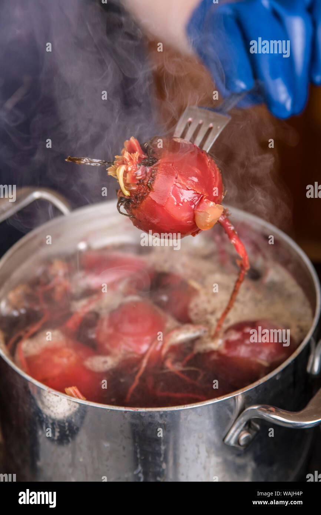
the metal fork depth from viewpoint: 31 cm.
